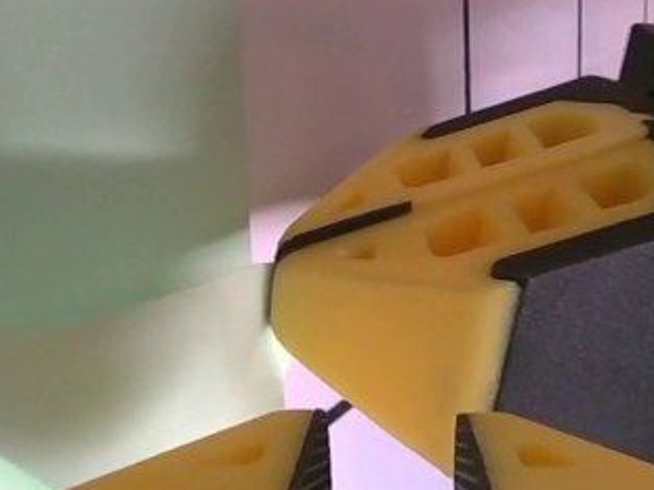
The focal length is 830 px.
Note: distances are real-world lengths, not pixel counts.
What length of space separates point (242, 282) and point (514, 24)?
14.2 cm

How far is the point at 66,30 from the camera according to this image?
0.399ft

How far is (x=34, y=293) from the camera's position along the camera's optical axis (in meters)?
0.125

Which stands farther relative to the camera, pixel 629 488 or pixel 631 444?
pixel 631 444

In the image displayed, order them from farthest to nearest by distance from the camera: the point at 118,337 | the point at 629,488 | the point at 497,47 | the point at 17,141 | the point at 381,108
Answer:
the point at 497,47 > the point at 381,108 > the point at 118,337 > the point at 17,141 > the point at 629,488

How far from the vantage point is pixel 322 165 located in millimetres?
180

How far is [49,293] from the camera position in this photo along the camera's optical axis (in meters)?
0.127

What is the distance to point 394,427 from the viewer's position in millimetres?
128

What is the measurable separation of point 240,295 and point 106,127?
46 millimetres

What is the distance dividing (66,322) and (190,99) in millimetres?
42

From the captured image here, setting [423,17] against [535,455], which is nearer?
[535,455]

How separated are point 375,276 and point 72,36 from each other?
57mm

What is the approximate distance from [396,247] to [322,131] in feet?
0.199

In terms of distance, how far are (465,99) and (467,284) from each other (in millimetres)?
132

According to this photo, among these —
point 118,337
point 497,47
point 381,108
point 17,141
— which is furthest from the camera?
point 497,47

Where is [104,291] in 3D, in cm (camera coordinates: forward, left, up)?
(13.6, 3.5, -0.7)

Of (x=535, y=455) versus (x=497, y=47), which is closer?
(x=535, y=455)

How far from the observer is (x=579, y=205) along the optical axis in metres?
0.119

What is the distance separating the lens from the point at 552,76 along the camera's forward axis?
11.41 inches

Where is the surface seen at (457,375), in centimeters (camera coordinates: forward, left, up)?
(11.7, -1.8, -1.8)

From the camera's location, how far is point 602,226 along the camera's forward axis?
11.3 centimetres

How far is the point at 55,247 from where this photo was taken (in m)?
0.127

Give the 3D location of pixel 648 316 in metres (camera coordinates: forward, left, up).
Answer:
(0.113, -0.044, -0.010)
